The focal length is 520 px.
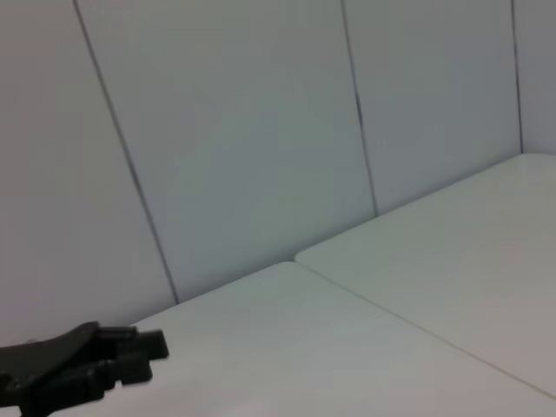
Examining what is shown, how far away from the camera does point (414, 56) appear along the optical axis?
2.903 feet

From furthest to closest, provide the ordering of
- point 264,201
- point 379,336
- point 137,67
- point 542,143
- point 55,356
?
point 542,143 → point 264,201 → point 137,67 → point 379,336 → point 55,356

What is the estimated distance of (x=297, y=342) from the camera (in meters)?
0.626

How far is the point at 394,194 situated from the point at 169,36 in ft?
1.568

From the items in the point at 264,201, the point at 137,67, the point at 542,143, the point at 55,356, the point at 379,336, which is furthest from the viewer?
the point at 542,143

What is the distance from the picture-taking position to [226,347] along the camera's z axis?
0.650 metres

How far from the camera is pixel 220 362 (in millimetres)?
622

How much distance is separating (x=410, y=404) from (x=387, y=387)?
0.032m

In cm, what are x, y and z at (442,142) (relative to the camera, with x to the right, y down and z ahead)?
(29.2, -12.5, 96.9)

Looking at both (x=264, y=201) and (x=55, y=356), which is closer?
(x=55, y=356)

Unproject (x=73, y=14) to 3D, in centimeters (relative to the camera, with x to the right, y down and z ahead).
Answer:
(-25.0, -23.4, 63.4)

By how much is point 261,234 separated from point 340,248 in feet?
0.431

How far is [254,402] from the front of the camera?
0.541 meters

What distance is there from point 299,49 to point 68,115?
0.339m

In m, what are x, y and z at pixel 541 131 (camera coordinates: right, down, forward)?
(0.495, -0.150, 1.018)

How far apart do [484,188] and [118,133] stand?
0.638 metres

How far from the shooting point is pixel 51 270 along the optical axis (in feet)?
2.329

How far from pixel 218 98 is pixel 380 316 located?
0.373 metres

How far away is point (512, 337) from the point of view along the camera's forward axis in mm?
548

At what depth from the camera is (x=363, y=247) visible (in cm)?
83.6

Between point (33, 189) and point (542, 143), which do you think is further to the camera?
point (542, 143)

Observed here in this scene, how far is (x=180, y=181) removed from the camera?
0.758 metres

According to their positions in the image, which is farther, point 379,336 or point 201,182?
point 201,182
